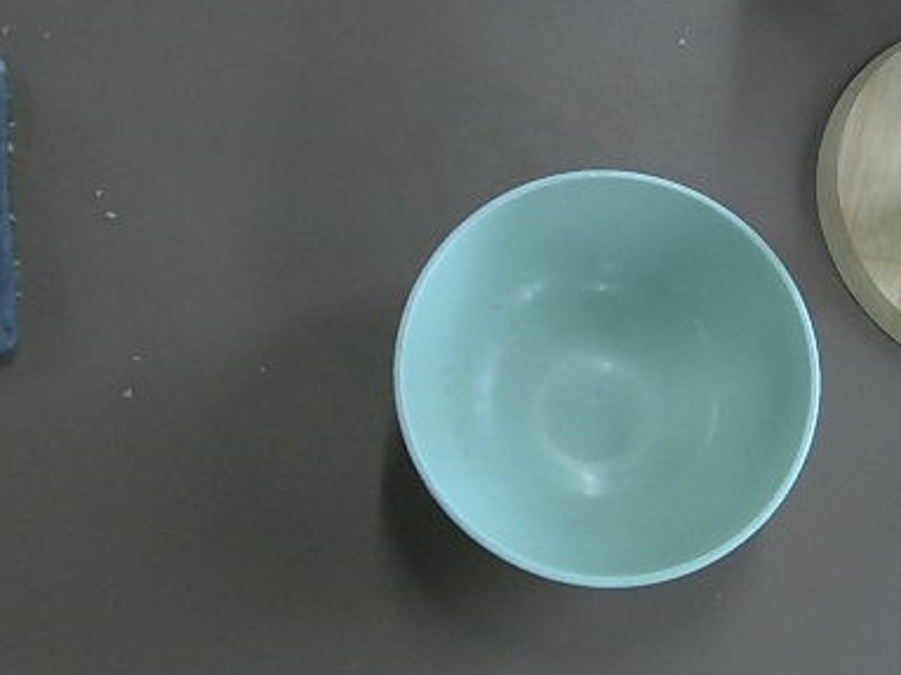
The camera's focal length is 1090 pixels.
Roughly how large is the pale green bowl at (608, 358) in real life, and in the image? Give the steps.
Real size ~ 13.3 cm
Opposite edges: (396, 378), (817, 378)
Apparent size = 817 - 396 = 421 px
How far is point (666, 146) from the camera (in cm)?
42.7
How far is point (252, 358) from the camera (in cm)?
39.2
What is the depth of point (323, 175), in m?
0.412
